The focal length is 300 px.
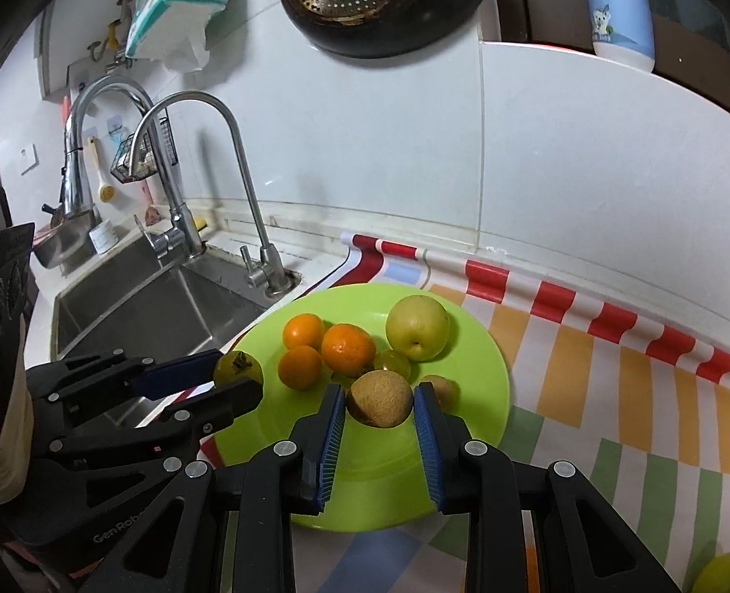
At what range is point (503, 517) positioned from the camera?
4.6cm

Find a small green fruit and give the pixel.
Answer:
(718, 577)

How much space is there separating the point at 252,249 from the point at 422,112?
330 millimetres

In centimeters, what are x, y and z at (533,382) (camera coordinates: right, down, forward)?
(13.1, 6.6, 20.1)

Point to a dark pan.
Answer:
[377,16]

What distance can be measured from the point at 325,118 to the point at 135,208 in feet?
2.981

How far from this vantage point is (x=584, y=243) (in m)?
0.215

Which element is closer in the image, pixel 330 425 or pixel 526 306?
pixel 330 425

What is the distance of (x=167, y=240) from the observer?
45.3cm

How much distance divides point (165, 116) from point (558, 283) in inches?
31.72

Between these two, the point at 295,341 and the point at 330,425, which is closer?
the point at 330,425

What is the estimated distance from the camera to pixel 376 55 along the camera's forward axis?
0.217 m

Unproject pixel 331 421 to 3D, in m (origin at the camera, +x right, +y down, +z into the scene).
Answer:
(-0.011, 0.041, 0.094)

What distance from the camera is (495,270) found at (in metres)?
0.262

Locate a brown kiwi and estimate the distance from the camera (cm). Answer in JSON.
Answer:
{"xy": [380, 398], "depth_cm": 11.5}

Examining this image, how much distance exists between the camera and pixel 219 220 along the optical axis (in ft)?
1.803

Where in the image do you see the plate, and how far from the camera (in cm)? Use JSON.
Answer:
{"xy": [487, 360], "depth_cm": 20.6}

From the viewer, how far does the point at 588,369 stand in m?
0.198

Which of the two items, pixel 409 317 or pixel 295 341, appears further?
pixel 295 341

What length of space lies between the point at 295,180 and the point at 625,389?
1.468ft

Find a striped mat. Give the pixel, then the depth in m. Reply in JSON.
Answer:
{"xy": [619, 364], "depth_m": 0.192}

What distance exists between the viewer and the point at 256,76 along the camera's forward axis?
311 millimetres
